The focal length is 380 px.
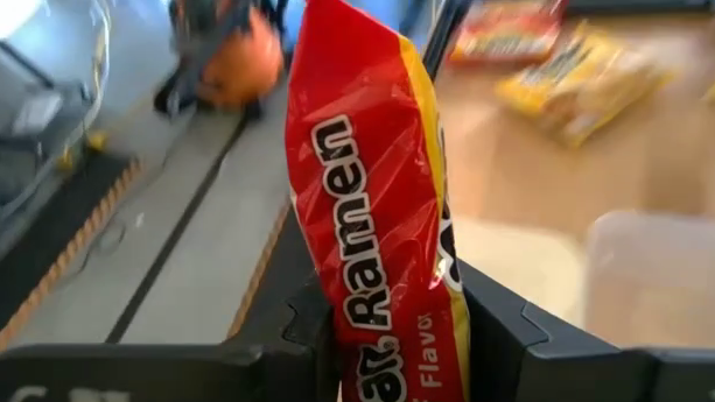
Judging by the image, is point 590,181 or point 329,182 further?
point 590,181

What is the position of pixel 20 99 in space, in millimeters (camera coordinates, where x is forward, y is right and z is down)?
(2435, -2209, -665)

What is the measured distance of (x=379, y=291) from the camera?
7.0cm

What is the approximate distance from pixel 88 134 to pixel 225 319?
5.388ft

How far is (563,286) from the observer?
1.087 feet

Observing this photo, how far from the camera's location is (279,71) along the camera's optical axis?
1933mm

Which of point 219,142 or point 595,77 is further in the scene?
point 219,142

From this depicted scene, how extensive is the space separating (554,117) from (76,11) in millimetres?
3205

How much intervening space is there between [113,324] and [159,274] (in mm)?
241

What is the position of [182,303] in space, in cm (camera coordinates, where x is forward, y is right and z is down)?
(140.3, -65.6, 38.5)

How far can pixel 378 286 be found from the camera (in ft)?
0.230

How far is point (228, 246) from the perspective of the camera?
1.491 metres

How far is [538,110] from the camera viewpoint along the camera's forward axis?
1.345ft

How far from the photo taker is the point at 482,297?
0.077 metres

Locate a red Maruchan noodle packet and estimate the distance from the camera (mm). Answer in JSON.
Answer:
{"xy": [370, 210], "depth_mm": 70}

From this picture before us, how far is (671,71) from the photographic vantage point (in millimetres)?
372

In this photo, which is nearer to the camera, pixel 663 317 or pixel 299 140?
pixel 299 140

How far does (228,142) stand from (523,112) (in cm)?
164.2
